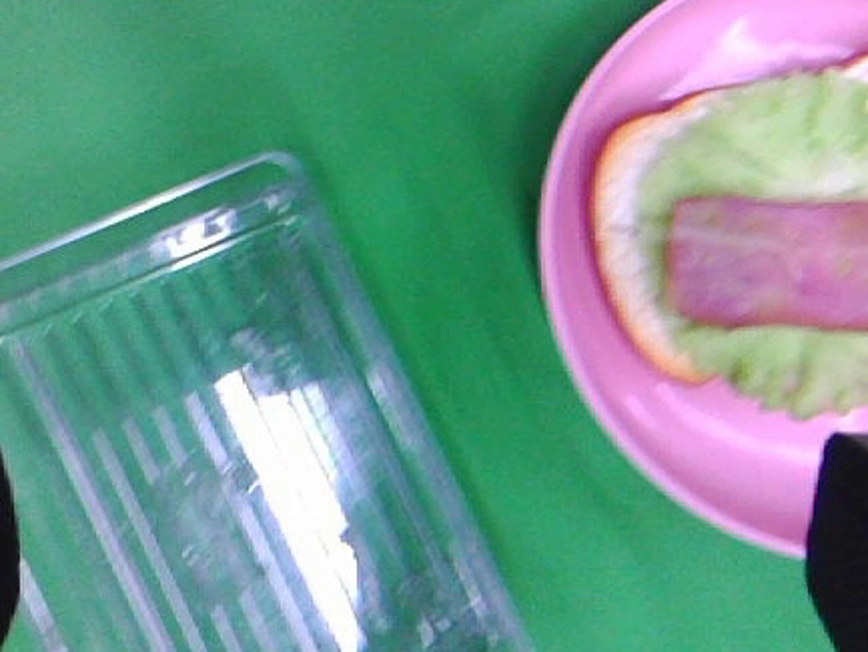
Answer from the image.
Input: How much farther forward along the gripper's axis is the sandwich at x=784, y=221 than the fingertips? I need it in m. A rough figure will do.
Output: 0.21m
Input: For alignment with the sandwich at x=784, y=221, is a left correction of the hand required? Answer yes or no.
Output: no
